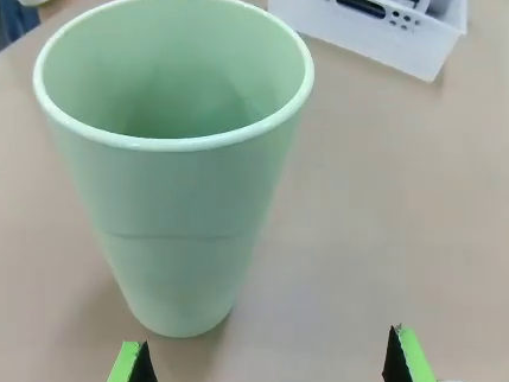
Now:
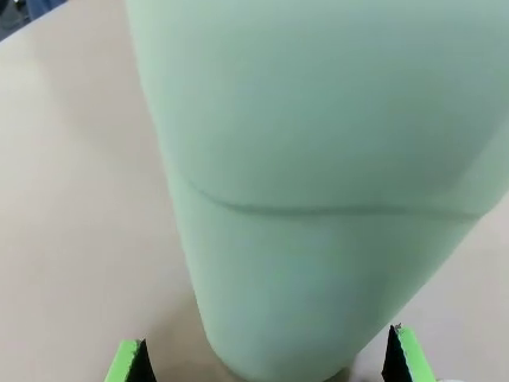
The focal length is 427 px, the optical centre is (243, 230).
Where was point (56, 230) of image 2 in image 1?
[26, 231]
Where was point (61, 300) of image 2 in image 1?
[30, 280]
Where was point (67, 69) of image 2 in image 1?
[31, 98]
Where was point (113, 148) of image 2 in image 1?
[66, 168]
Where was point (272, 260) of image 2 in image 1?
[130, 256]
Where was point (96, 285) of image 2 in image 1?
[55, 269]
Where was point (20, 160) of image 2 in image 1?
out of view
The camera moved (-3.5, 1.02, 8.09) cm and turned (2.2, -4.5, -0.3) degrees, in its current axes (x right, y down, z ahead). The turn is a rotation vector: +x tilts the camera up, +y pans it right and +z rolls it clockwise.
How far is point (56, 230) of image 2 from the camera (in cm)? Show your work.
In image 1: (26, 231)
Lens distortion: too large to triangulate
Estimated depth: about 19.2 cm
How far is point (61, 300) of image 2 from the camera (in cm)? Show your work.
In image 1: (30, 280)
Lens distortion: too large to triangulate
Estimated depth: about 17.1 cm
